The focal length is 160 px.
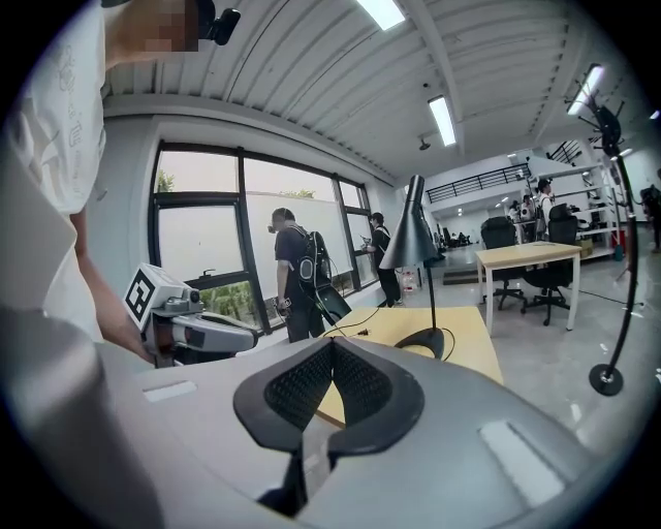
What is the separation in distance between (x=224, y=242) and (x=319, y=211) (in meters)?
1.454

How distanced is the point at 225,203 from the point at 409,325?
1.848 meters

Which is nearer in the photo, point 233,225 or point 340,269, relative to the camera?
point 233,225

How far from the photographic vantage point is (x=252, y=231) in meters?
1.581

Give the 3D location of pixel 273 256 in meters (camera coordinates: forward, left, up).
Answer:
(1.732, 0.697, 0.061)

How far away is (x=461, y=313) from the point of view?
0.504m

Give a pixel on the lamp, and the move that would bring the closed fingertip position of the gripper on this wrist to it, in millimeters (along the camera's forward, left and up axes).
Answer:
(413, 240), offset (234, -197, 104)

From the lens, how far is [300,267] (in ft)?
3.833

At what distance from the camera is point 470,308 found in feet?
1.690

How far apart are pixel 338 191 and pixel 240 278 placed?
211.8 cm

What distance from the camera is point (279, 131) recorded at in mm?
1501

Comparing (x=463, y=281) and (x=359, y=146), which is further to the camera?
(x=463, y=281)

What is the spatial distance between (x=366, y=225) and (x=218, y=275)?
2716 mm

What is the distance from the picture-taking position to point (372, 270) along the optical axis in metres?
3.200

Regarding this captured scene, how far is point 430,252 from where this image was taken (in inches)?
12.66

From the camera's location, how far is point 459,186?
403.6 centimetres

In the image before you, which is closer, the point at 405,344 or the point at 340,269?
the point at 405,344

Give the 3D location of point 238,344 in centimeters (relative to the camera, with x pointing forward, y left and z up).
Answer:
(14.4, 10.5, -9.2)
